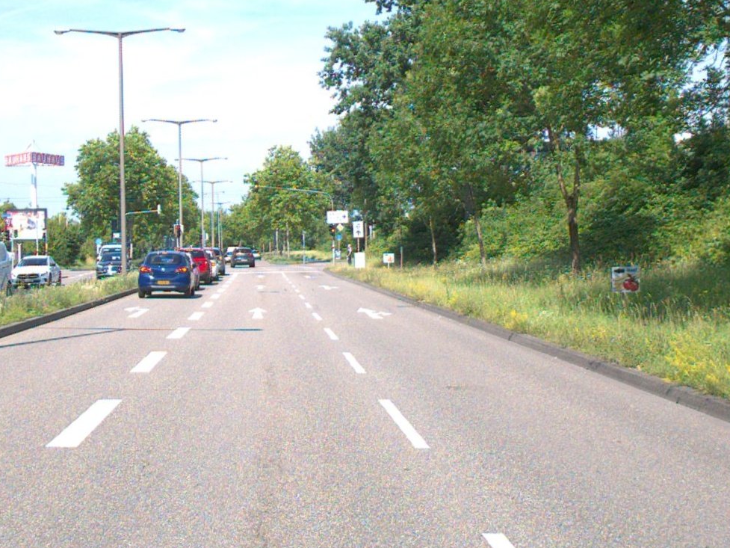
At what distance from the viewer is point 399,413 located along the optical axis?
38.5 feet

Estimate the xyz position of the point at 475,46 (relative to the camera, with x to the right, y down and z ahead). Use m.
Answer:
(2.80, -5.50, 30.77)

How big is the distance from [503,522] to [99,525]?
91.3 inches

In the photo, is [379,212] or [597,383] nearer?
[597,383]

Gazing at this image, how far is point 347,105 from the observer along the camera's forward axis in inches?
2684

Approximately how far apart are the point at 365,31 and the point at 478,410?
59.4 m

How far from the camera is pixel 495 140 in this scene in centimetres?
3148

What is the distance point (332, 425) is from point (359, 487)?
3.03 metres

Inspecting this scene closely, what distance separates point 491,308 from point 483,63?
8336mm

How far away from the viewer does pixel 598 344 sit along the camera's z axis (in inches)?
694

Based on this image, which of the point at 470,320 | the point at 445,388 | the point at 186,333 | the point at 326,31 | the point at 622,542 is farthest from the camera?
the point at 326,31

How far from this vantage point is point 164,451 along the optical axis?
9.38 m

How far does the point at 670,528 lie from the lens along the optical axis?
6.99m

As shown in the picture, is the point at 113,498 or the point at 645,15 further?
the point at 645,15

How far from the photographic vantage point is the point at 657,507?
24.9 feet

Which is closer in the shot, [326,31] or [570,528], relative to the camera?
[570,528]

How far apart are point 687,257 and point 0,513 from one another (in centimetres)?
2861

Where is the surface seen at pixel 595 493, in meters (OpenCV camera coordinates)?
(1.49, 1.36, 7.98)

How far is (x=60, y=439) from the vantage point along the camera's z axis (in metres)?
9.92

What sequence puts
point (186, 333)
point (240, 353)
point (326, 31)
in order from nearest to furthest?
1. point (240, 353)
2. point (186, 333)
3. point (326, 31)

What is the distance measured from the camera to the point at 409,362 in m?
16.9

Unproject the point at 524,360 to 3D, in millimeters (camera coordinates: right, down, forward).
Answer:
(2266, 1178, 17431)

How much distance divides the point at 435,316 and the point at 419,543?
22212 millimetres
